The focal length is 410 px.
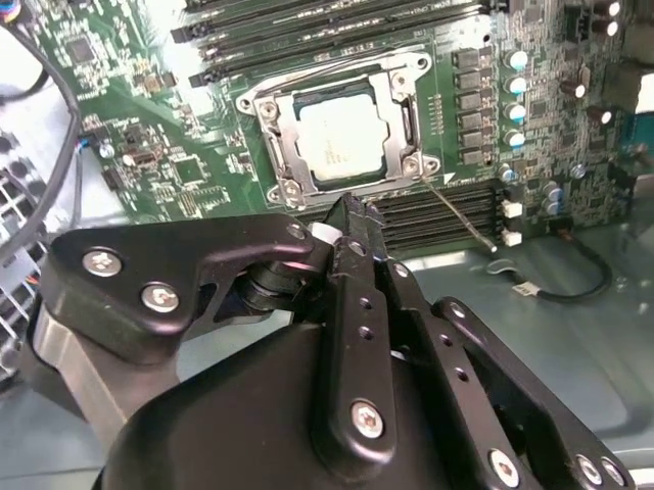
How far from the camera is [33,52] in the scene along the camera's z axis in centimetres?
19.8

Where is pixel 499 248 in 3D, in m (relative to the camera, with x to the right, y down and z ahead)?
(0.111, 0.003, 0.257)

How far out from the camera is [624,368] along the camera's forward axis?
0.174m

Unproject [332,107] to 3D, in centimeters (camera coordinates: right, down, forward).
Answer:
(0.4, -7.0, 20.8)

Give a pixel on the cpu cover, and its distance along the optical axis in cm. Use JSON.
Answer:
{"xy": [401, 109], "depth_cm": 21.0}

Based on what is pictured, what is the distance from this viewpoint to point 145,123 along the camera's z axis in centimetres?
22.4

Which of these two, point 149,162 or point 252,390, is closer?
point 252,390

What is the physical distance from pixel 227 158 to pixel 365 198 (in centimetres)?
8.4

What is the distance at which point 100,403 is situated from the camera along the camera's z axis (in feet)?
0.207

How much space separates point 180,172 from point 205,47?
0.241 ft

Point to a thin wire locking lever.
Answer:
[461,217]

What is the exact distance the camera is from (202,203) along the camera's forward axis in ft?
0.821

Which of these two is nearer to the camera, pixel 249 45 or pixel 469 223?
pixel 249 45

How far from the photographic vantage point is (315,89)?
0.678 ft

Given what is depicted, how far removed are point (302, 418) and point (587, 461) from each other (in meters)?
0.059

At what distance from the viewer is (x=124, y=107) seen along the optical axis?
0.220 m

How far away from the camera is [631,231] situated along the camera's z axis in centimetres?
23.7

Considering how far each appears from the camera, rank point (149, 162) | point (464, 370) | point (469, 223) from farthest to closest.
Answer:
point (469, 223)
point (149, 162)
point (464, 370)

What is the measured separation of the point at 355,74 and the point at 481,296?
0.141 meters
